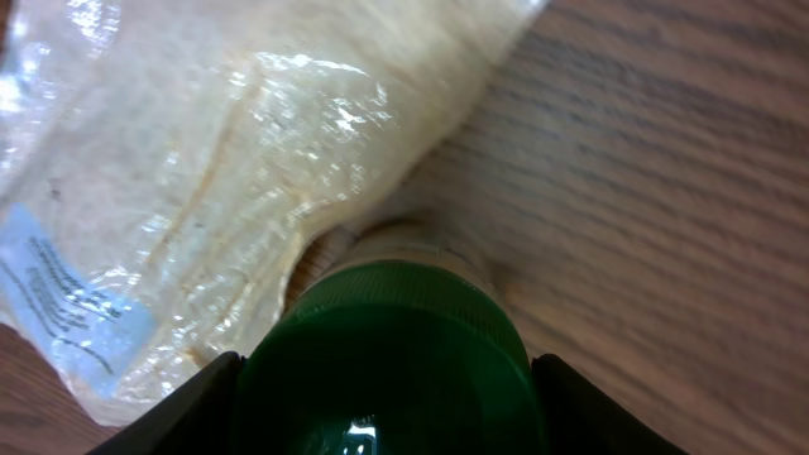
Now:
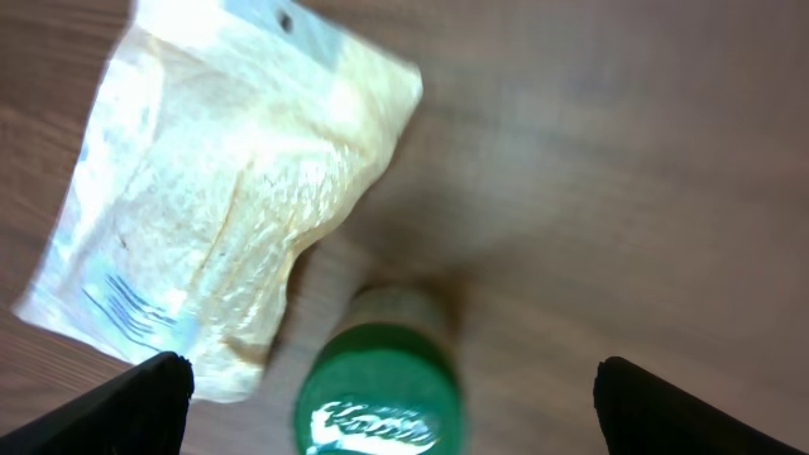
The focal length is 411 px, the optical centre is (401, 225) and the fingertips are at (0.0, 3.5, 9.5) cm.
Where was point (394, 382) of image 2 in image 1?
out of view
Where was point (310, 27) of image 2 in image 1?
out of view
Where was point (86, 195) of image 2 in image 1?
[14, 117]
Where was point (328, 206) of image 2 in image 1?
[362, 171]
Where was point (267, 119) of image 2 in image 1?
[284, 23]
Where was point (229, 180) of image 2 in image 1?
[217, 113]
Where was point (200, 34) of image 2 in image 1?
out of view
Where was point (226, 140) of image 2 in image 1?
[219, 50]
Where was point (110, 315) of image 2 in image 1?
[28, 294]
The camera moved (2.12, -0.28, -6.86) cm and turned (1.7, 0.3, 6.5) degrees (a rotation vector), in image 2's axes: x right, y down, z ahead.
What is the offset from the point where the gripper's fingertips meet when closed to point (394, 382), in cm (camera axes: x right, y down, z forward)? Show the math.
Match in image 1: out of view, so can't triangulate
Estimated depth ≈ 14.4 cm
Right of the camera = (x - centre x) * depth / focal length = (394 - 401) * 14.4 / 411 = -0.2 cm
Down from the camera = (y - centre y) * depth / focal length = (382 - 225) * 14.4 / 411 = 5.5 cm
From the fingertips = (right, down, depth) - fingertips = (-0.2, 5.5, 14.4) - (0.0, 3.5, 9.5) = (-0.2, 2.0, 4.9) cm
Would closing now pinch that exact spot? no
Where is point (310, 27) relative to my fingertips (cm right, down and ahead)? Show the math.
Match in image 1: out of view, so can't triangulate
Estimated depth ≈ 19.1 cm
Right of the camera = (x - centre x) * depth / focal length = (310 - 401) * 19.1 / 411 = -4.2 cm
Down from the camera = (y - centre y) * depth / focal length = (27 - 225) * 19.1 / 411 = -9.2 cm
From the fingertips = (right, down, depth) - fingertips = (-4.2, -9.2, 19.1) - (0.0, 3.5, 9.5) = (-4.2, -12.7, 9.6) cm
Would closing now pinch that exact spot? no
